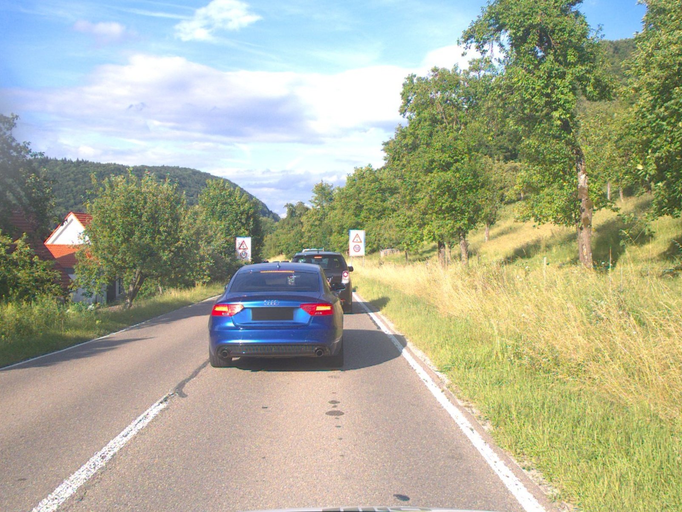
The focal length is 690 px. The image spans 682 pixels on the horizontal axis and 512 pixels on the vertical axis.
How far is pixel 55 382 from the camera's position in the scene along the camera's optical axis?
8.65 m

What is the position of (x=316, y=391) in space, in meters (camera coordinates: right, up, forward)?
(-0.27, -1.45, 7.73)

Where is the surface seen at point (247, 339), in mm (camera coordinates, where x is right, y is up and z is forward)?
(-1154, -977, 8445)

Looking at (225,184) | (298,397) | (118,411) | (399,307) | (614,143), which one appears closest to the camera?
(118,411)

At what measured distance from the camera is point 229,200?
63608 mm

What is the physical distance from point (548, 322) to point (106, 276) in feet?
86.6

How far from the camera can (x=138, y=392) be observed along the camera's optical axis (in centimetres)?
780

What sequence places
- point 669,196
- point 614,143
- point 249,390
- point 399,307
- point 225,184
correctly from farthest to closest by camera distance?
point 225,184 > point 614,143 > point 399,307 > point 669,196 > point 249,390

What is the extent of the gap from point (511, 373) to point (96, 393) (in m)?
4.83

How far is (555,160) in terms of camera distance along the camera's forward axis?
15.9 m

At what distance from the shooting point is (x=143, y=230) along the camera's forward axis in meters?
32.7

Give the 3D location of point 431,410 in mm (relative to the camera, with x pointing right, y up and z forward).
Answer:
(899, -1474, 6891)

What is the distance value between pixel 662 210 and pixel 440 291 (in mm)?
6678

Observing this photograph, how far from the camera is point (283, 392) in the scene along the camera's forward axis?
780 cm

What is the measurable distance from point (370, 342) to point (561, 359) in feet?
14.9

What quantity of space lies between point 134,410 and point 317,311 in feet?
8.48

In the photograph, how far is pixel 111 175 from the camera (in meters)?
32.9

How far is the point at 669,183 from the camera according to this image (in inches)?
481

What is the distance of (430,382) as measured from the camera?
332 inches

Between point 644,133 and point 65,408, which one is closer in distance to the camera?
point 65,408

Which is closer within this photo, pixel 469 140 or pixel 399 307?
pixel 399 307

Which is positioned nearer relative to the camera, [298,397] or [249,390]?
[298,397]

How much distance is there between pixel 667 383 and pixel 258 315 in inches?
182
